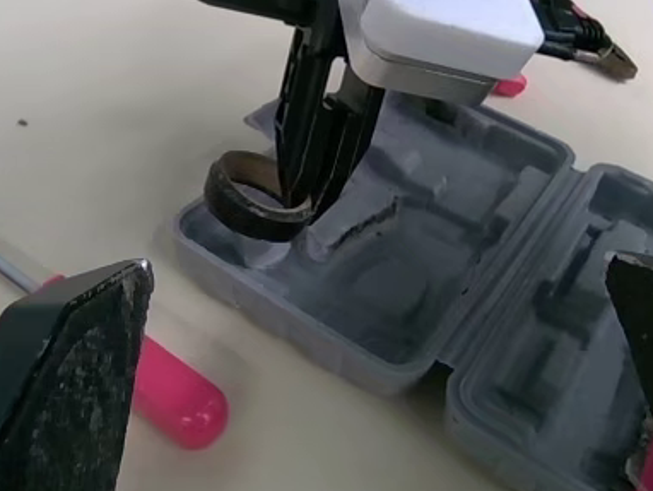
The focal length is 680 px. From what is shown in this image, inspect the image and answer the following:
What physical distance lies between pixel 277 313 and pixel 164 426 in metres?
0.055

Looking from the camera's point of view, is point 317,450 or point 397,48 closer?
point 397,48

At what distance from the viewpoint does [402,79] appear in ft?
0.575

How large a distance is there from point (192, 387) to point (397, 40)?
0.421ft

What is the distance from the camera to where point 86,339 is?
0.076 meters

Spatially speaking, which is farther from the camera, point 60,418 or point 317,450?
point 317,450

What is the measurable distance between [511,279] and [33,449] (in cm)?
24.1

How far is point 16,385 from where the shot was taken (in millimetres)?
63

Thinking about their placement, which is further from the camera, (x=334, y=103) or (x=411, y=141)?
(x=411, y=141)

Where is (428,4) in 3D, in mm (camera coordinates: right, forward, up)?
(25, 160, 58)

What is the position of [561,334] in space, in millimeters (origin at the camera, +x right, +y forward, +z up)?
(92, 264, -35)

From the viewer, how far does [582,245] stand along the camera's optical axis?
0.308m

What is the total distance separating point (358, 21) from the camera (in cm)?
17.3

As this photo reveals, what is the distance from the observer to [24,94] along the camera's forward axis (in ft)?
1.138

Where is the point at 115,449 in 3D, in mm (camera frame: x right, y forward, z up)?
(-27, 86, -26)

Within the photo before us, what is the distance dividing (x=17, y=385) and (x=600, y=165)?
1.104 feet

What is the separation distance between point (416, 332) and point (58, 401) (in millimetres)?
197

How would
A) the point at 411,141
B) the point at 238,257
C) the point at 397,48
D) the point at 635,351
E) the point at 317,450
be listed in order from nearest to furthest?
the point at 635,351 → the point at 397,48 → the point at 317,450 → the point at 238,257 → the point at 411,141

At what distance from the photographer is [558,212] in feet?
1.045

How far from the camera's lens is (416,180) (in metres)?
0.325

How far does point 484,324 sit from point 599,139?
203 mm

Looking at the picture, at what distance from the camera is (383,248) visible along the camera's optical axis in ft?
0.942

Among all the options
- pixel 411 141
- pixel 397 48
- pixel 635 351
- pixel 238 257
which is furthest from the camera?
pixel 411 141
